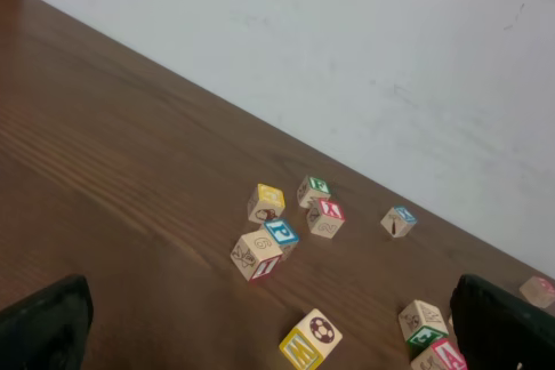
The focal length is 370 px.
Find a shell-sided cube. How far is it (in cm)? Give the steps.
Location: (326, 216)
Endpoints: (309, 212), (341, 225)
Size in the image = √((341 − 309)² + (225 − 212)²) = 35 px
Physical size ≈ 3.9 cm
Distance = focal length × physical size ÷ size in the image = 370 × 3.9 ÷ 35 = 41.2 cm
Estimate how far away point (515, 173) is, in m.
0.575
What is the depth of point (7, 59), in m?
0.440
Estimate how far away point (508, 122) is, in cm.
54.6
